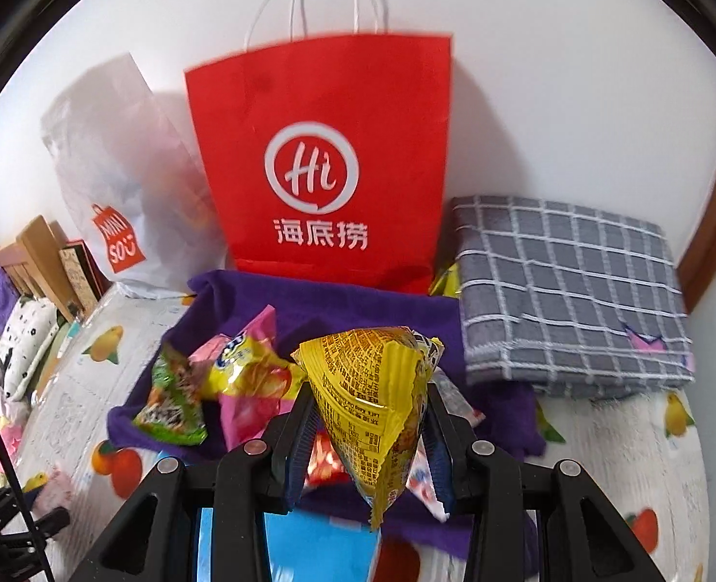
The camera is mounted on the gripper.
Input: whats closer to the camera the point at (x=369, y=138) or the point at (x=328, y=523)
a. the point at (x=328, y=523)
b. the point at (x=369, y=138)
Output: a
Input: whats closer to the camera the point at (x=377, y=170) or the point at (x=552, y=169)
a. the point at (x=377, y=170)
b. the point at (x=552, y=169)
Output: a
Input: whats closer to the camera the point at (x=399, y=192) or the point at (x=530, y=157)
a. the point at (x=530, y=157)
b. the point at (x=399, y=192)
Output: b
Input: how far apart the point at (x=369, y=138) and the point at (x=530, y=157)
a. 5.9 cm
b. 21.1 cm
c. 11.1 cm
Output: b
